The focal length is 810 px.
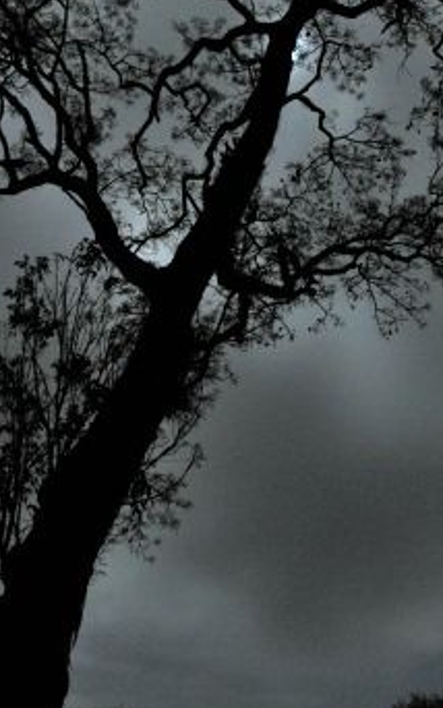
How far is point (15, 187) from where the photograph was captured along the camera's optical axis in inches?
398

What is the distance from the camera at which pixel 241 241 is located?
1224 cm

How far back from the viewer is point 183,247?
28.1 ft

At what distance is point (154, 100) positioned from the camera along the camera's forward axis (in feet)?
37.2

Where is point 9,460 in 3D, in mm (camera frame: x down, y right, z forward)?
(1434, -2951, 11898)

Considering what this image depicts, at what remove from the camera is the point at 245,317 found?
10.4 m

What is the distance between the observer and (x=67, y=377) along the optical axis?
40.3 ft

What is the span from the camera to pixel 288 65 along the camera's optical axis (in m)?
9.94

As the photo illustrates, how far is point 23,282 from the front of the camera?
40.6 ft

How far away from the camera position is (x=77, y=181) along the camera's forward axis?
31.3 ft

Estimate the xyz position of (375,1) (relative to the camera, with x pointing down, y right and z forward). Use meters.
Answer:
(-4.88, 2.15, 10.62)
